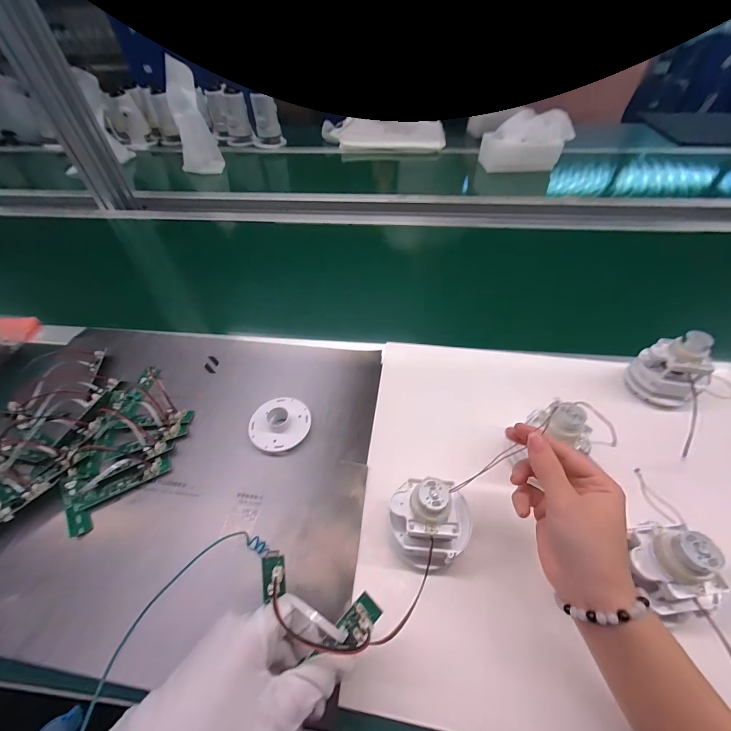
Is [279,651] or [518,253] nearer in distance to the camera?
[279,651]

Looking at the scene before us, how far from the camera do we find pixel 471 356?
495mm

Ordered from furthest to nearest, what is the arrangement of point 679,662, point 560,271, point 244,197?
point 244,197 > point 560,271 > point 679,662

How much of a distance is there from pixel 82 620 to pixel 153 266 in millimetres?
1101

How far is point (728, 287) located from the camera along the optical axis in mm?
925

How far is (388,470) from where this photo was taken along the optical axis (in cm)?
34.8

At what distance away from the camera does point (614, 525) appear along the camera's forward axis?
0.676ft

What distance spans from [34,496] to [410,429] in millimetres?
395

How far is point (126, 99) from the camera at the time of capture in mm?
1310

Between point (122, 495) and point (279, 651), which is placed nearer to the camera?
point (279, 651)

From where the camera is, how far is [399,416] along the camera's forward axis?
1.310 ft

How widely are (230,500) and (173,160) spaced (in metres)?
1.78

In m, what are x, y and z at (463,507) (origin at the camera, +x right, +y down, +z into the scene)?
(0.088, 0.127, 0.285)

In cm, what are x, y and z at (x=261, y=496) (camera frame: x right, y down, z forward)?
(-10.7, 13.6, 33.0)

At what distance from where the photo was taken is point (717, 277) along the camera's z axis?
2.985 feet

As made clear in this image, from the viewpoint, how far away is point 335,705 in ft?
0.75

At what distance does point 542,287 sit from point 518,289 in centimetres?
6.8

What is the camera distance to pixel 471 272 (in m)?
1.08

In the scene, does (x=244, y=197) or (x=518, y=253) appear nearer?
(x=518, y=253)

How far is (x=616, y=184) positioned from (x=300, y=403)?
1.14m

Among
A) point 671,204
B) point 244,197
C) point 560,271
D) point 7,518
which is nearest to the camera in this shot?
point 7,518

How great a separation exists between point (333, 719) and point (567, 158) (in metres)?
1.49

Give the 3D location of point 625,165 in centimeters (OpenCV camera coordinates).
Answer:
(81.9, -62.9, 100.4)
